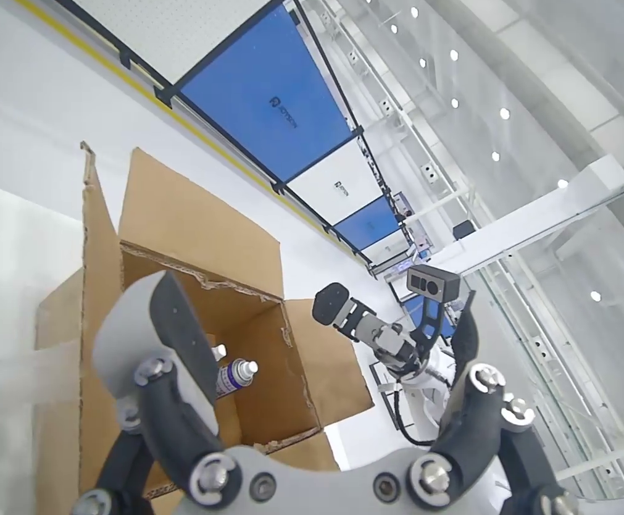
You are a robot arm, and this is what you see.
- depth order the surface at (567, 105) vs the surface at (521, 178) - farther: the surface at (521, 178)
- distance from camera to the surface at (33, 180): 3 ft
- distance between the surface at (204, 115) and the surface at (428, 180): 17 ft
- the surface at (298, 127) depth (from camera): 9 ft
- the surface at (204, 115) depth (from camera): 8 ft
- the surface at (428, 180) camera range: 21 ft
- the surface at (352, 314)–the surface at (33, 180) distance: 4 ft
